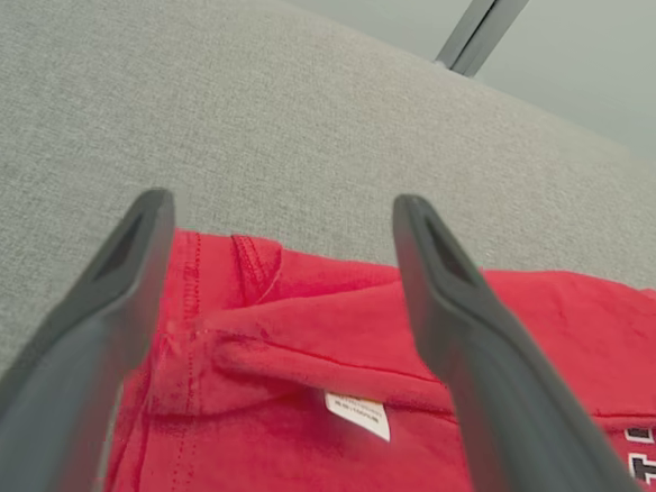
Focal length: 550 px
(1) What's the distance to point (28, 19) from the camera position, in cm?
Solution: 30.2 cm
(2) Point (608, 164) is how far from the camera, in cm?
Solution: 51.6 cm
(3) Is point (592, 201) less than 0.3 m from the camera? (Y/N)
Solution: N
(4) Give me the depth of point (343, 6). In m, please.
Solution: 0.823 m
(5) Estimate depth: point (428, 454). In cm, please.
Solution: 23.5 cm
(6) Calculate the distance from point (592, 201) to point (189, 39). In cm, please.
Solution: 32.5 cm
